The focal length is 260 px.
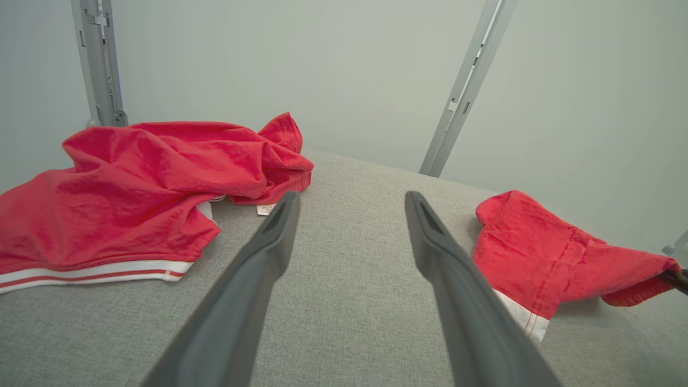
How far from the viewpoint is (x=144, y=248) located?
8.47 inches

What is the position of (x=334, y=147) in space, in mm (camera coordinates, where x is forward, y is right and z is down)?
(842, -28, -122)

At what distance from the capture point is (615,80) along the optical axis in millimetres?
720

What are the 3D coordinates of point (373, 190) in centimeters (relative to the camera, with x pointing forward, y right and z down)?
(42.6, 4.9, 0.7)

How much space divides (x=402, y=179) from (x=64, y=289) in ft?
1.507

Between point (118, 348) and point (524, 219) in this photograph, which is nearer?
point (118, 348)

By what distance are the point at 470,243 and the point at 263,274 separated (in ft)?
1.131

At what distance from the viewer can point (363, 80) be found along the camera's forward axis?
75.0 centimetres

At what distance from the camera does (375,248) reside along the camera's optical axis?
30.8 centimetres

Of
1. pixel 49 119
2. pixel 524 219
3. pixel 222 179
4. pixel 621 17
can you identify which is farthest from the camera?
pixel 621 17

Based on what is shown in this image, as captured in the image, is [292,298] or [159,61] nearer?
[292,298]

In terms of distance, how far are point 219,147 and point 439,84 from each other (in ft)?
2.159

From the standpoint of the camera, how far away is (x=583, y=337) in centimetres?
26.5

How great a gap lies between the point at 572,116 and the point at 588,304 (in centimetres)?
71.2

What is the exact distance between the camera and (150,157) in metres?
0.253

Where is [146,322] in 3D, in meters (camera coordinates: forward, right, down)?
(0.195, -0.151, 0.105)

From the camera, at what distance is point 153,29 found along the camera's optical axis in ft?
2.272

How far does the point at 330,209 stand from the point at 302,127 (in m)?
0.522

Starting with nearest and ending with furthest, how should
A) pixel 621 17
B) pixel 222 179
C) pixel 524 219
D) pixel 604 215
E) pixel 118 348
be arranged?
pixel 118 348 < pixel 222 179 < pixel 524 219 < pixel 621 17 < pixel 604 215

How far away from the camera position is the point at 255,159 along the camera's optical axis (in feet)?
0.984

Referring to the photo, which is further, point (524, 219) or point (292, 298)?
point (524, 219)

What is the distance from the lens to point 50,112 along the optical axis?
546mm

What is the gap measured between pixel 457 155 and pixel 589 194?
0.513 meters
